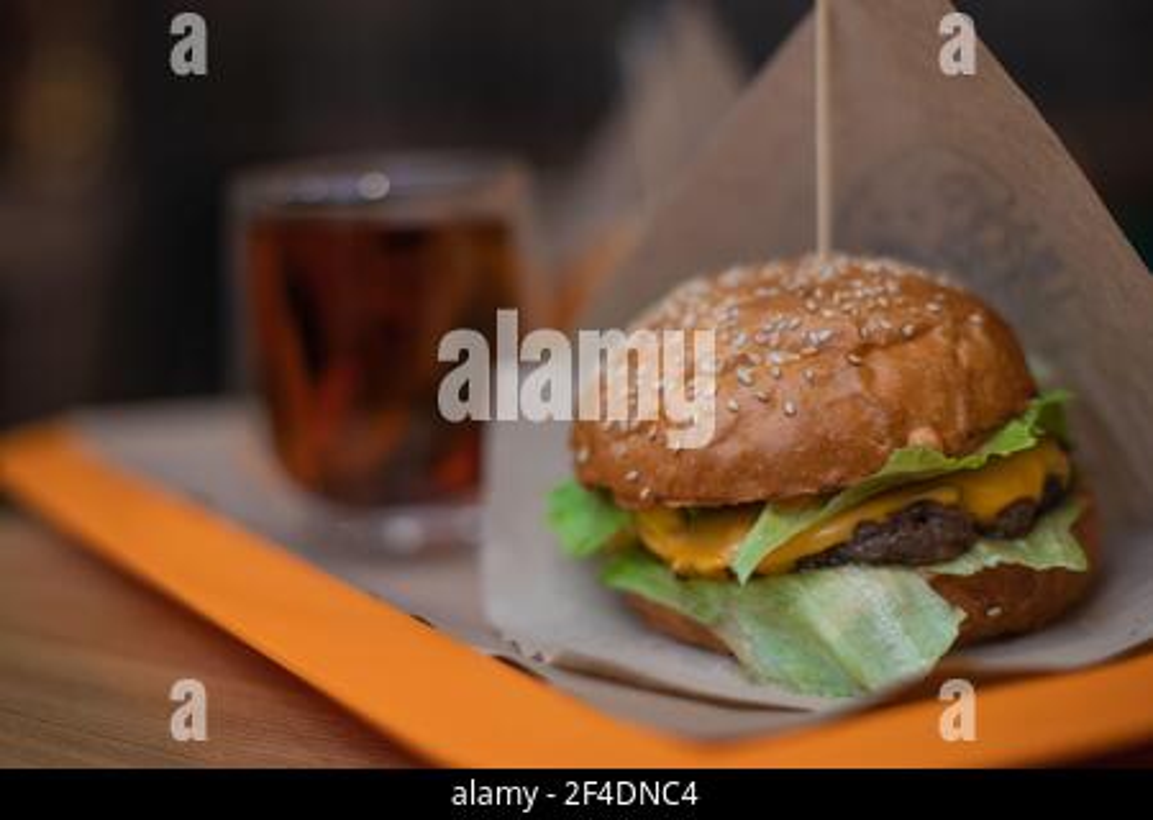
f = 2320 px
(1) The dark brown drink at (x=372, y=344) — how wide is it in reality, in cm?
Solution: 6.8 centimeters
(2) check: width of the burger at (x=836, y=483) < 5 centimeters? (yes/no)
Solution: no
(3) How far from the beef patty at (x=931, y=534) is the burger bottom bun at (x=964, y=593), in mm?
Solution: 15 millimeters
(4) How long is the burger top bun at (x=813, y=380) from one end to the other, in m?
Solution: 0.101 meters
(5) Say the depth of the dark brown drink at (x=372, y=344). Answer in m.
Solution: 0.659 meters
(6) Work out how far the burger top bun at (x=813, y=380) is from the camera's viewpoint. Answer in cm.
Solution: 51.4 centimeters
